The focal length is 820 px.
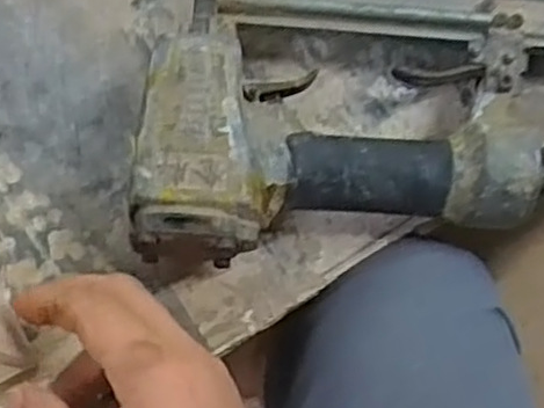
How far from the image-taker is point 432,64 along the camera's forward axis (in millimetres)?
446

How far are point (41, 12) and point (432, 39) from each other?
208 mm

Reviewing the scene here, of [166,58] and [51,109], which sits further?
[51,109]

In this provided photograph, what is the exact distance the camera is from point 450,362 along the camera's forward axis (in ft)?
1.227

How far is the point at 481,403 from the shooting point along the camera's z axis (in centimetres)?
37.2

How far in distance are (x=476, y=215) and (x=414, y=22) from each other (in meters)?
0.102

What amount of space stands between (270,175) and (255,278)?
61 millimetres

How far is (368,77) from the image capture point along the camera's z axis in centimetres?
44.7

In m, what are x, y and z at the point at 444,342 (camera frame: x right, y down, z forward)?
(0.079, 0.064, 0.379)

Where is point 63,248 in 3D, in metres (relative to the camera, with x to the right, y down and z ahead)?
(-0.108, 0.023, 0.415)

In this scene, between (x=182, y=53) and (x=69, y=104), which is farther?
(x=69, y=104)

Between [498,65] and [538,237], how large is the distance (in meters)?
0.670

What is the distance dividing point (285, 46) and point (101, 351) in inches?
8.13

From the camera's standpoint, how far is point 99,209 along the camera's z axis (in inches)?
16.57

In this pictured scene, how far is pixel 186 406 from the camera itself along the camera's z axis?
0.312m

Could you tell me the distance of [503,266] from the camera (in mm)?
1102

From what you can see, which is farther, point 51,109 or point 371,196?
point 51,109

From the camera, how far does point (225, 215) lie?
36.8 centimetres

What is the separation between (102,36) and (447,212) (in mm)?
203

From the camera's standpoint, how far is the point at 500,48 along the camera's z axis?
0.418m

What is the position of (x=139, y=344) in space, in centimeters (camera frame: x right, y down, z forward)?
(-5.2, 5.6, 31.6)
